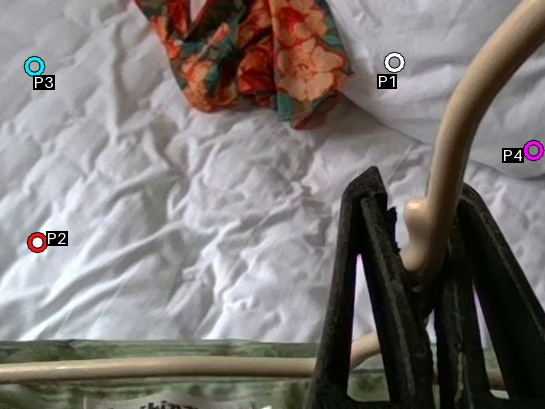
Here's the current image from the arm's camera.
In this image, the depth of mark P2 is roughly 85.0 centimeters.
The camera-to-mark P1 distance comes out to 90.9 centimeters.
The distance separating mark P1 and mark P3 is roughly 50.7 centimeters.
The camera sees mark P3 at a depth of 99.6 centimeters.
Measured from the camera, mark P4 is 88.9 centimeters away.
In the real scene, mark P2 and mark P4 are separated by 65.3 centimeters, point to point.
